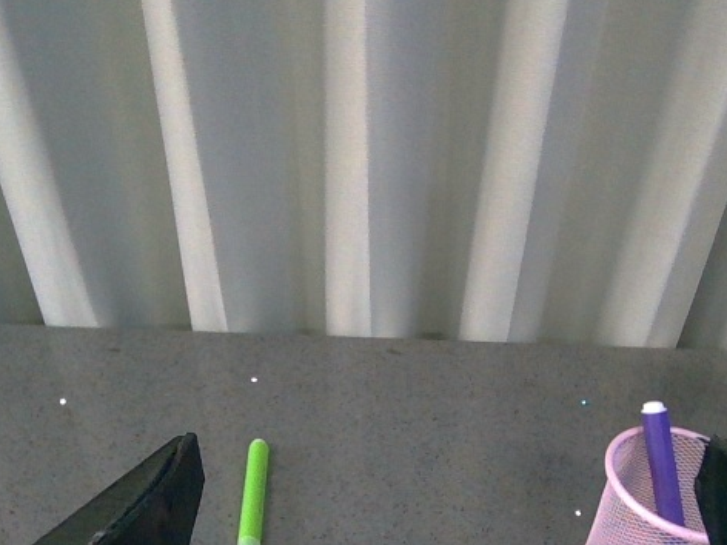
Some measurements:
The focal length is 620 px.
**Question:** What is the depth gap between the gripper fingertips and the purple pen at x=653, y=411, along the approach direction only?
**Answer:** About 22.3 centimetres.

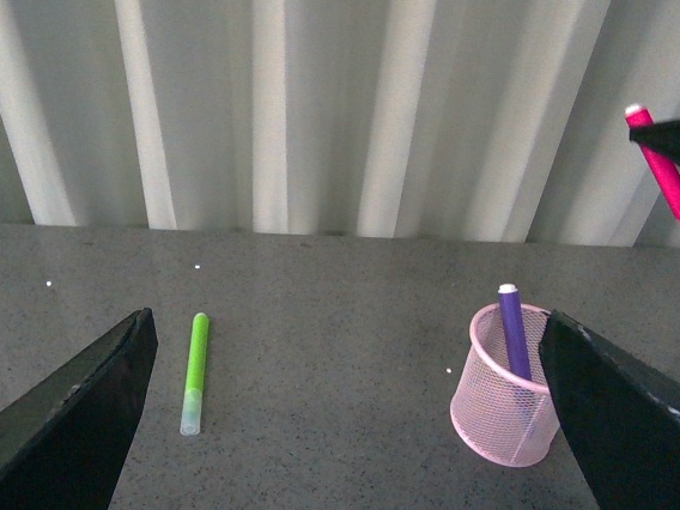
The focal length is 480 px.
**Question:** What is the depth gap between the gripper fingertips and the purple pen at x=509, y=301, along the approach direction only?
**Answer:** About 21.9 centimetres.

